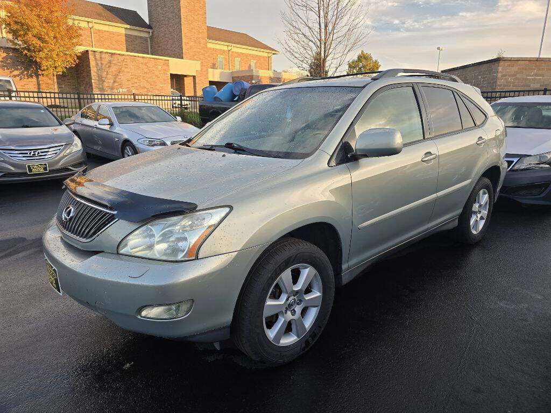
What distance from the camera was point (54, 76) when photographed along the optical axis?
27234mm

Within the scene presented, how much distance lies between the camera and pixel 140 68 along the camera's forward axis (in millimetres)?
27438

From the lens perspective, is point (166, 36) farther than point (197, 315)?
Yes

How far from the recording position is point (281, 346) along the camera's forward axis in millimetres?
2338

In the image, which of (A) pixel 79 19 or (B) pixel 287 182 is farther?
(A) pixel 79 19

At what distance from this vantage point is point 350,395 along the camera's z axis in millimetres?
2160

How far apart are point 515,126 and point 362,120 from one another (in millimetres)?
5176

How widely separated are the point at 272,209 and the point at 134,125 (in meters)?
7.59

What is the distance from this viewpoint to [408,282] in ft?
11.5

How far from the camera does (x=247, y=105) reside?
12.0 feet

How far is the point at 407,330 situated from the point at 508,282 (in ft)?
4.63

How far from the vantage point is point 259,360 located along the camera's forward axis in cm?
228

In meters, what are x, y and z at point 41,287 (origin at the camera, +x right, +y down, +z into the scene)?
(-2.08, 0.72, 3.42)

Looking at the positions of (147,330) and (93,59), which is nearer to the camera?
(147,330)

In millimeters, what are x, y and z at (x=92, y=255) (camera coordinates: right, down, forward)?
(-1031, 274, 2164)

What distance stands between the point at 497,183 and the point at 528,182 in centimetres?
123

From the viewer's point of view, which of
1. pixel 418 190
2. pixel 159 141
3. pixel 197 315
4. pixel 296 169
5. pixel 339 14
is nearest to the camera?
pixel 197 315

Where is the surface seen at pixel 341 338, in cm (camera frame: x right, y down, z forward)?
(46, 92, 269)

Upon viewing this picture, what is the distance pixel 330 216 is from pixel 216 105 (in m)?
12.7

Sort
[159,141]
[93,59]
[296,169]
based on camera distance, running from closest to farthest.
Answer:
[296,169] < [159,141] < [93,59]

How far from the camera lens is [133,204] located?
82.4 inches

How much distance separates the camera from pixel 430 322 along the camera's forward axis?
2848 millimetres

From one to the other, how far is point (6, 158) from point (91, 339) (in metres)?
4.96
